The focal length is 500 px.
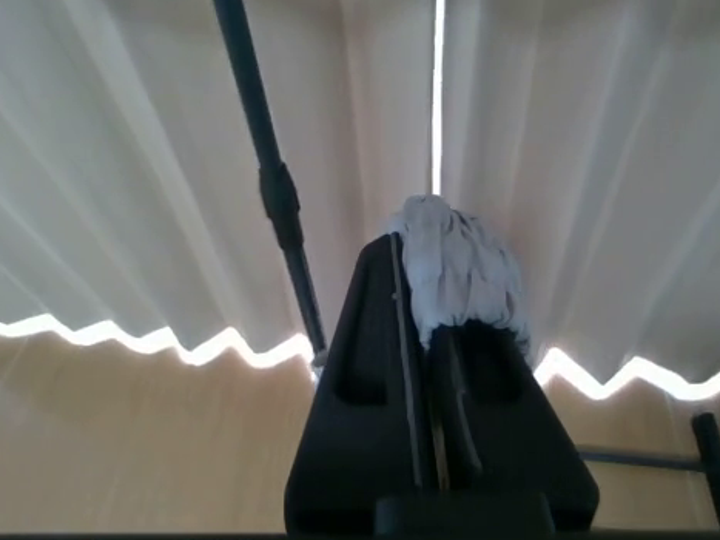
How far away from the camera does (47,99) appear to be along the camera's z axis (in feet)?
2.458

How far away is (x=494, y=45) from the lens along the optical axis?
59.5 cm

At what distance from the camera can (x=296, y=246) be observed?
1.654 feet

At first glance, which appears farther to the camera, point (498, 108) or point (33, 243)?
point (33, 243)

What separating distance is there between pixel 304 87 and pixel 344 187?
0.196m

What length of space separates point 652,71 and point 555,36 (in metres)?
0.130

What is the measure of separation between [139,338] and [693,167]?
1.278 meters

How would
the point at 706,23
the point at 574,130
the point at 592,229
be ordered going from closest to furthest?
the point at 706,23 → the point at 574,130 → the point at 592,229

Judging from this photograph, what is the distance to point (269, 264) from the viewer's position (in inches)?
40.04

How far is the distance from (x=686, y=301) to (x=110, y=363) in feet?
4.345

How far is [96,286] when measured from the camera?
46.51 inches

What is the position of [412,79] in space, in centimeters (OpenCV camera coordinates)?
(6.5, -23.8, 63.0)

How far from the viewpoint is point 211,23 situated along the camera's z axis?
63.0cm

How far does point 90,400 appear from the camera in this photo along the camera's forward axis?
1.273 meters

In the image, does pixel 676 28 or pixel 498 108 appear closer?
pixel 676 28

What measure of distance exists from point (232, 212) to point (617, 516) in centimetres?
94.1

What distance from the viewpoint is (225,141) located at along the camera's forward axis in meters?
0.767

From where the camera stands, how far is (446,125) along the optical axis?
26.31 inches

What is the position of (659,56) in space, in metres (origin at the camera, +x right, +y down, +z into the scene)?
(0.349, -0.250, 0.582)

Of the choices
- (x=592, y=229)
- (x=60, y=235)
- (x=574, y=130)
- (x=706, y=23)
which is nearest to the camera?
(x=706, y=23)

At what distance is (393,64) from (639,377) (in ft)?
3.012

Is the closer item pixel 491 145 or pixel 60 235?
pixel 491 145

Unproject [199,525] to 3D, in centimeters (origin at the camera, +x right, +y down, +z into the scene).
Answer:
(-33.5, 53.2, 106.2)
